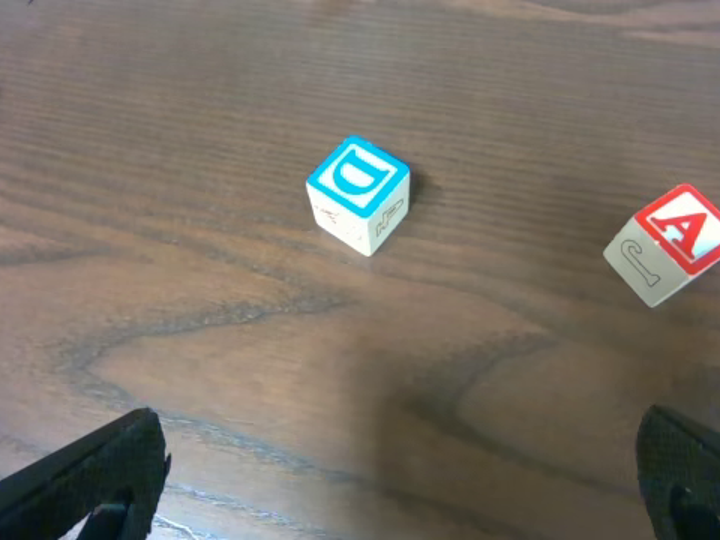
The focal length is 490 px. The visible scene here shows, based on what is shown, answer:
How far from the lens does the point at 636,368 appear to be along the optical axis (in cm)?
17.2

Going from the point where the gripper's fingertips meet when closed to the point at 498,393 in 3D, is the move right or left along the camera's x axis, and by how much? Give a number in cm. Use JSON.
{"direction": "right", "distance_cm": 4.4}

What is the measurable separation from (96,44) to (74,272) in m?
0.137

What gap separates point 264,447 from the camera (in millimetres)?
171

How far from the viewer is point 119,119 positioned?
242 mm

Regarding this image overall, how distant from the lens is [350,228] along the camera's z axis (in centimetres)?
18.8

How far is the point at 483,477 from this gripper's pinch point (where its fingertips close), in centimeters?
8.3

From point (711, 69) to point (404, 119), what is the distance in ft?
0.523

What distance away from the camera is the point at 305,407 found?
0.577 feet

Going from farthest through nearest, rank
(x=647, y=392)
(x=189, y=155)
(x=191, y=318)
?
(x=189, y=155)
(x=191, y=318)
(x=647, y=392)

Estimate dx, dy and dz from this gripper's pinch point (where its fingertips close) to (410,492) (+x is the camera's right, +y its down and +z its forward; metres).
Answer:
(0.011, 0.040, 0.066)

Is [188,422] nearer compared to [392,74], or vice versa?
[188,422]

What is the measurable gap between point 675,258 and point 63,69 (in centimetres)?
29.8

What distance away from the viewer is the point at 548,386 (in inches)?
6.78

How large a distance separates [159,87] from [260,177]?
0.264ft

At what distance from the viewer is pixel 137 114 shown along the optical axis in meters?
0.242

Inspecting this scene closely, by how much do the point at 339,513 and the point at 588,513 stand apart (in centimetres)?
8.2

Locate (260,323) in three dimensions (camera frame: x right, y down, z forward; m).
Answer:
(-0.038, 0.020, 0.191)

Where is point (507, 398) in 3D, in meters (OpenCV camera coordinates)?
(0.053, 0.046, 0.172)

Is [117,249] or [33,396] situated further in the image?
[117,249]

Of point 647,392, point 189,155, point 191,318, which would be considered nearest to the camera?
point 647,392

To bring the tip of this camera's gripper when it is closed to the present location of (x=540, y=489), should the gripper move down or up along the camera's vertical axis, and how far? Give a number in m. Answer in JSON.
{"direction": "down", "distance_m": 0.039}

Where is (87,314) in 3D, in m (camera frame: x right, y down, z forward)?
(-0.107, 0.017, 0.198)

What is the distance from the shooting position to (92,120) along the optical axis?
24.3 cm

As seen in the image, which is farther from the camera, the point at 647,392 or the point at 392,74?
the point at 392,74

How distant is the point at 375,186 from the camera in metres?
0.178

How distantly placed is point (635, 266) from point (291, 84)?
0.586 feet
